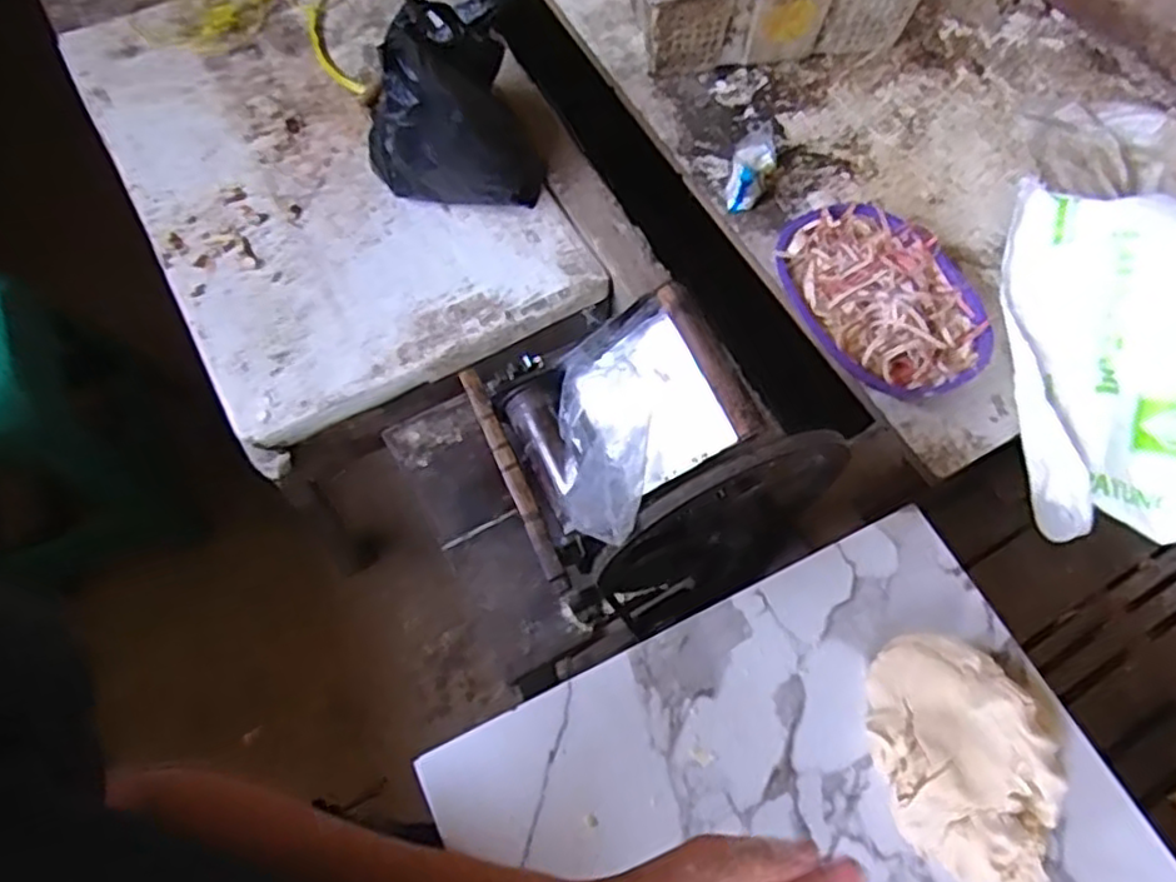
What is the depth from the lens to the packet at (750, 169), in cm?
120.6
